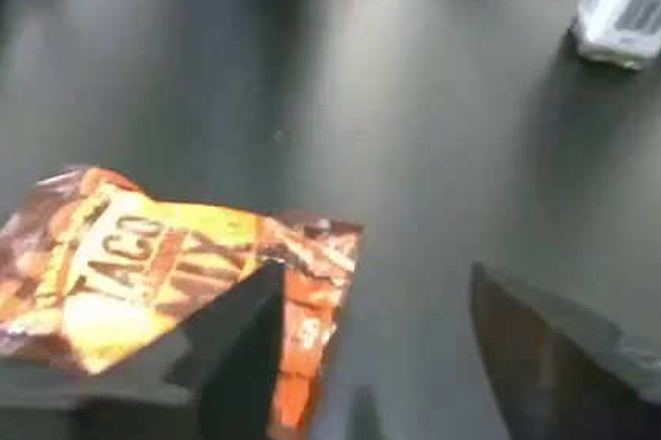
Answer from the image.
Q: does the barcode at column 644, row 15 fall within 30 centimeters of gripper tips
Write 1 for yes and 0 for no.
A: 1
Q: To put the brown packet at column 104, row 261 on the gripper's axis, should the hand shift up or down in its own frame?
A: down
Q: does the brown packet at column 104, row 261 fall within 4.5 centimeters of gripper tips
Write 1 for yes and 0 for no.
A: 0
